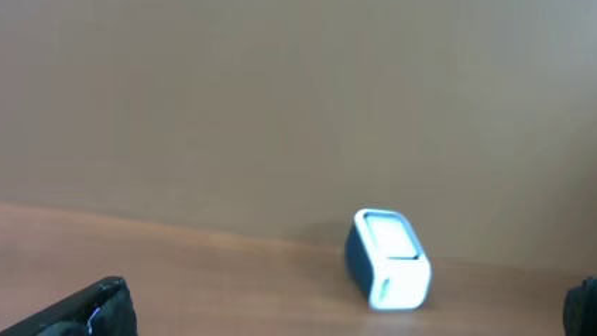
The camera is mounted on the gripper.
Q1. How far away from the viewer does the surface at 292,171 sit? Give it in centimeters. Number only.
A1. 67.2

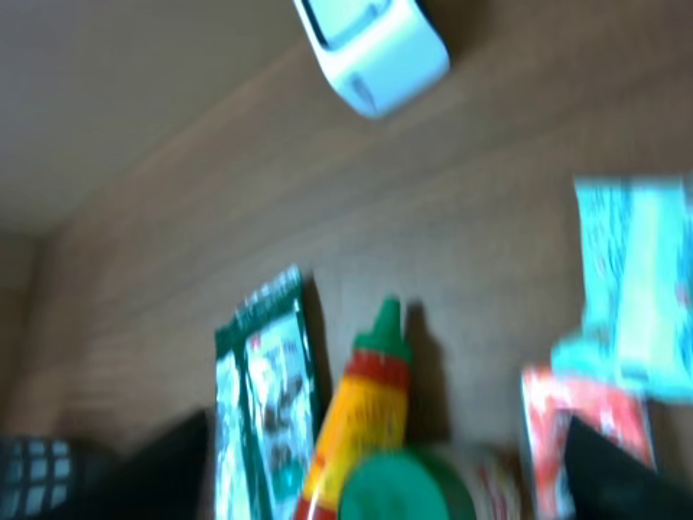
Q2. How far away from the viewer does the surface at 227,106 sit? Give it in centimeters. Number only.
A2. 59.2

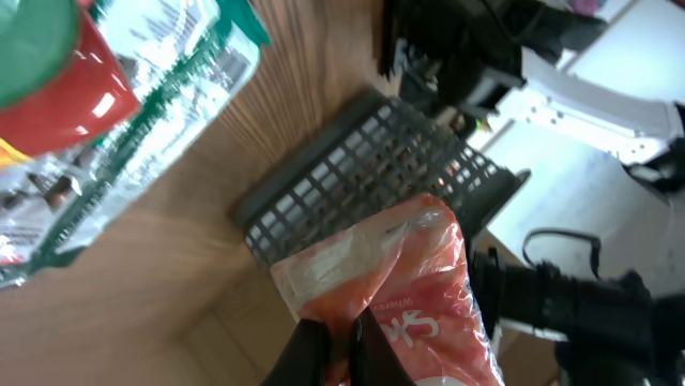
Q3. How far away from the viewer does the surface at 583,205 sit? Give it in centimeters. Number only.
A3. 269.1

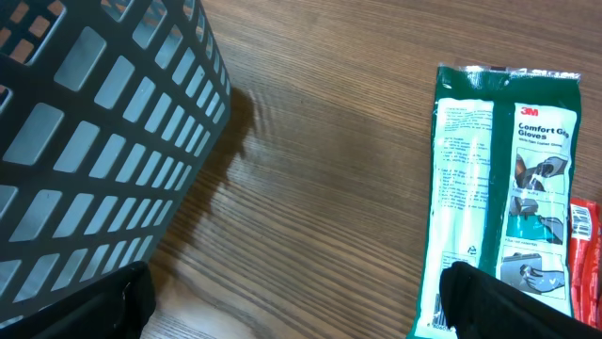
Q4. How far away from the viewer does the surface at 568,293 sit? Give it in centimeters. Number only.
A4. 26.9

